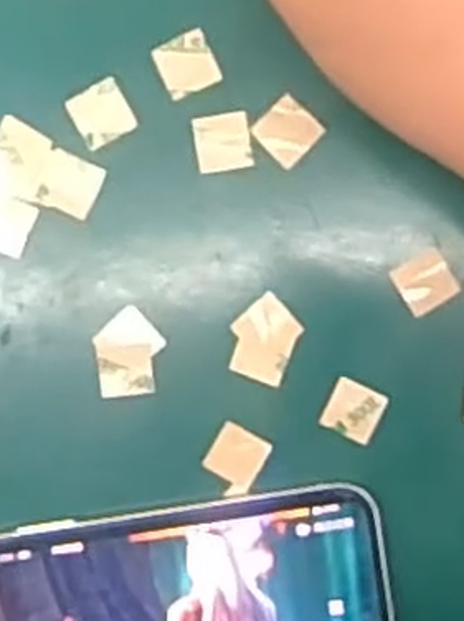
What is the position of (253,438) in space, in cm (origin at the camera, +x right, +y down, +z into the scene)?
(0.6, 3.7, 32.0)

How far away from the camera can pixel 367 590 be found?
12.28 inches

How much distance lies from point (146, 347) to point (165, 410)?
0.062ft

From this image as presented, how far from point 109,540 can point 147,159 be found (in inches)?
4.23

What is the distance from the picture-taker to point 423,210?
315mm

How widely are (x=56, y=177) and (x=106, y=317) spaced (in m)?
0.041

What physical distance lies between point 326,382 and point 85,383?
0.225ft

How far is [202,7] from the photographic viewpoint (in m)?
0.318

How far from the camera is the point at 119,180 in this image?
1.050 ft

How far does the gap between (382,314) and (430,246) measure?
0.076ft

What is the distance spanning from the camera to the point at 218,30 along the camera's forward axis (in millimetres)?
318

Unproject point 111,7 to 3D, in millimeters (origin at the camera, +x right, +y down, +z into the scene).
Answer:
(-33, -82, 320)

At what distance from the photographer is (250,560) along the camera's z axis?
313mm

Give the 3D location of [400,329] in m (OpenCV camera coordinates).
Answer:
(0.048, 0.005, 0.317)

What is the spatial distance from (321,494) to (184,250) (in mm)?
79

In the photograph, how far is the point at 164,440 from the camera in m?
0.321

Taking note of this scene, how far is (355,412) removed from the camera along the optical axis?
1.041ft

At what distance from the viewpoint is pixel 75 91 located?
0.320m
